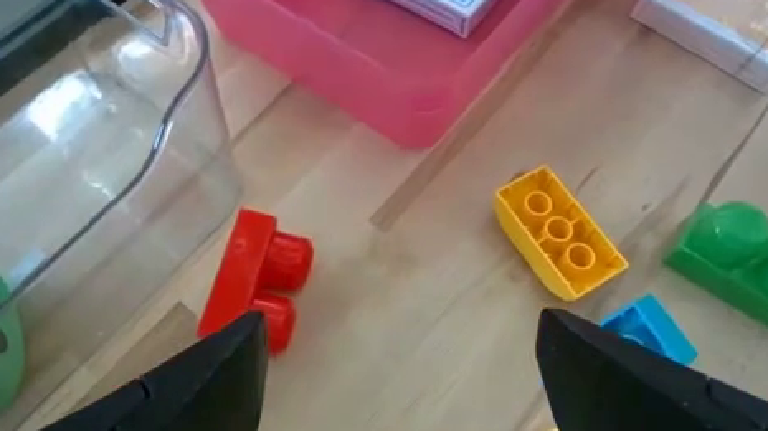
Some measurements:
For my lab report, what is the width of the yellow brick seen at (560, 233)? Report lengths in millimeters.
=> 38 millimeters.
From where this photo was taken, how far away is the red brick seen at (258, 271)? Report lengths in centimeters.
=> 24.4 centimeters.
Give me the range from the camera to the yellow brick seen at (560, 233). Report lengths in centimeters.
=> 26.2 centimeters.
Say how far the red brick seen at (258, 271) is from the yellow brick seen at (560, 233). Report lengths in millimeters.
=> 147 millimeters.
